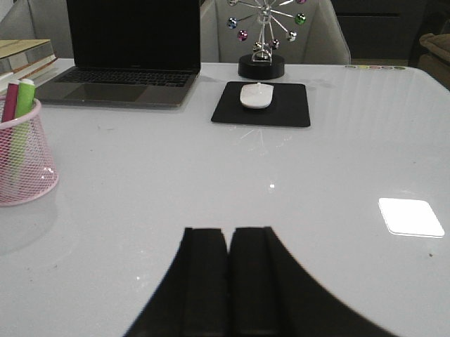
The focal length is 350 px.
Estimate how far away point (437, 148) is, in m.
0.498
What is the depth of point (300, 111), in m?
0.608
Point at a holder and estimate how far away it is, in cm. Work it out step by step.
Pixel: (29, 175)
Edges: (29, 112), (29, 201)
Size in the image = 201 − 112 = 89 px
Actual size ≈ 10.4 cm
Distance from the camera = focal length × actual size / size in the image = 350 × 10.4 / 89 = 40.9 cm
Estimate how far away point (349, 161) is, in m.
0.471
